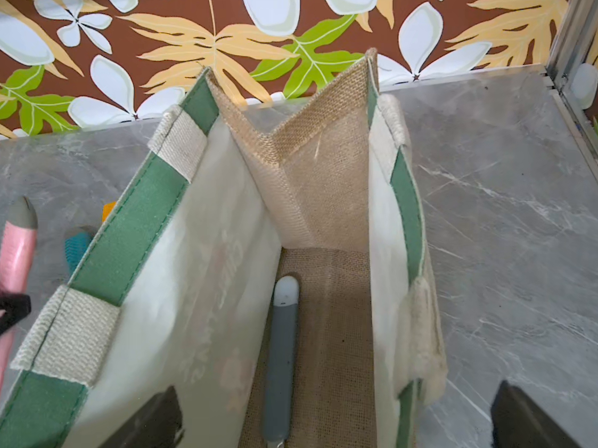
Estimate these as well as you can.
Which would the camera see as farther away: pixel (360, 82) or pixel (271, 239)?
Pixel (271, 239) lies farther out.

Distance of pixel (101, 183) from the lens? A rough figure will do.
Around 0.58 m.

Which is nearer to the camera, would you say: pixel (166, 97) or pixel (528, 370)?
Pretty sure it's pixel (528, 370).

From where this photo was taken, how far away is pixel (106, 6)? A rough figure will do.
Approximately 0.52 m.

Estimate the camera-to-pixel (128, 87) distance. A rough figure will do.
Looks like 0.63 m.

